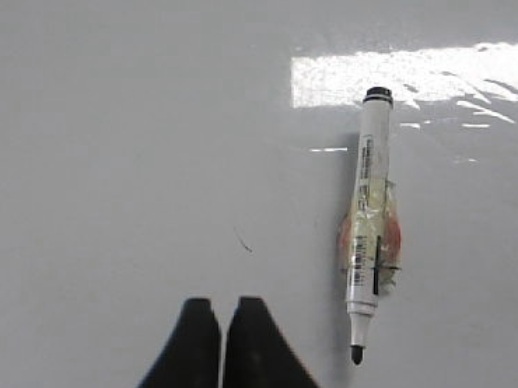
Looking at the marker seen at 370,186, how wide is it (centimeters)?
About 1.6cm
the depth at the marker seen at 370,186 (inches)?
About 13.3in
